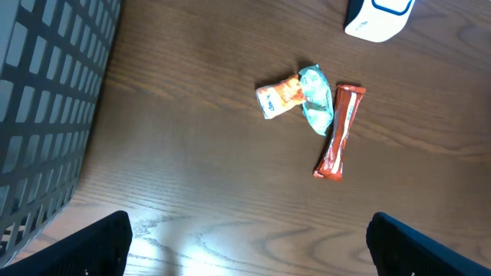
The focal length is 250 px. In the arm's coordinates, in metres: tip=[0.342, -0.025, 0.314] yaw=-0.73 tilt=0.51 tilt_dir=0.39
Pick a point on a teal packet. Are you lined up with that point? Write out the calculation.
Teal packet: at (317, 104)
Going straight down, the gripper lands at: (198, 158)
Offset right in the picture ≈ 0.189 m
Offset up in the picture ≈ 0.091 m
Picture right, in the arm's axes = (cos(yaw), sin(yaw)) = (cos(-0.73), sin(-0.73)) = (0.745, -0.667)
Picture up, in the arm's axes = (-sin(yaw), cos(yaw)) = (0.667, 0.745)
Move = offset right × picture right + offset up × picture up = 0.189 × (0.745, -0.667) + 0.091 × (0.667, 0.745) = (0.202, -0.058) m
Goal = tip + move = (0.342, -0.025) + (0.202, -0.058) = (0.544, -0.083) m
Distance to move = √(0.202² + (-0.058)²) = 0.210 m
Lined up (within 0.02 m)? 0.210 ≥ 0.02, so no
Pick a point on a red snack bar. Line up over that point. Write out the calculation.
Red snack bar: at (350, 93)
Going straight down, the gripper lands at: (198, 158)
Offset right in the picture ≈ 0.264 m
Offset up in the picture ≈ 0.118 m
Picture right, in the arm's axes = (cos(yaw), sin(yaw)) = (cos(-0.73), sin(-0.73)) = (0.745, -0.667)
Picture up, in the arm's axes = (-sin(yaw), cos(yaw)) = (0.667, 0.745)
Move = offset right × picture right + offset up × picture up = 0.264 × (0.745, -0.667) + 0.118 × (0.667, 0.745) = (0.275, -0.088) m
Goal = tip + move = (0.342, -0.025) + (0.275, -0.088) = (0.617, -0.113) m
Distance to move = √(0.275² + (-0.088)²) = 0.289 m
Lined up already (within 0.02 m)? 0.289 ≥ 0.02, so no
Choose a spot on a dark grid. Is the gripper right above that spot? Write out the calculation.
Dark grid: at (43, 142)
Going straight down, the gripper lands at: (198, 158)
Offset right in the picture ≈ -0.142 m
Offset up in the picture ≈ 0.027 m
Picture right, in the arm's axes = (cos(yaw), sin(yaw)) = (cos(-0.73), sin(-0.73)) = (0.745, -0.667)
Picture up, in the arm's axes = (-sin(yaw), cos(yaw)) = (0.667, 0.745)
Move = offset right × picture right + offset up × picture up = -0.142 × (0.745, -0.667) + 0.027 × (0.667, 0.745) = (-0.088, 0.115) m
Goal = tip + move = (0.342, -0.025) + (-0.088, 0.115) = (0.254, 0.090) m
Distance to move = √((-0.088)² + 0.115²) = 0.145 m
Lined up (within 0.02 m)? 0.145 ≥ 0.02, so no
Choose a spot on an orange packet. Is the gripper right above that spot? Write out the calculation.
Orange packet: at (280, 96)
Going straight down, the gripper lands at: (198, 158)
Offset right in the picture ≈ 0.125 m
Offset up in the picture ≈ 0.103 m
Picture right, in the arm's axes = (cos(yaw), sin(yaw)) = (cos(-0.73), sin(-0.73)) = (0.745, -0.667)
Picture up, in the arm's axes = (-sin(yaw), cos(yaw)) = (0.667, 0.745)
Move = offset right × picture right + offset up × picture up = 0.125 × (0.745, -0.667) + 0.103 × (0.667, 0.745) = (0.162, -0.007) m
Goal = tip + move = (0.342, -0.025) + (0.162, -0.007) = (0.504, -0.032) m
Distance to move = √(0.162² + (-0.007)²) = 0.162 m
Lined up (within 0.02 m)? 0.162 ≥ 0.02, so no
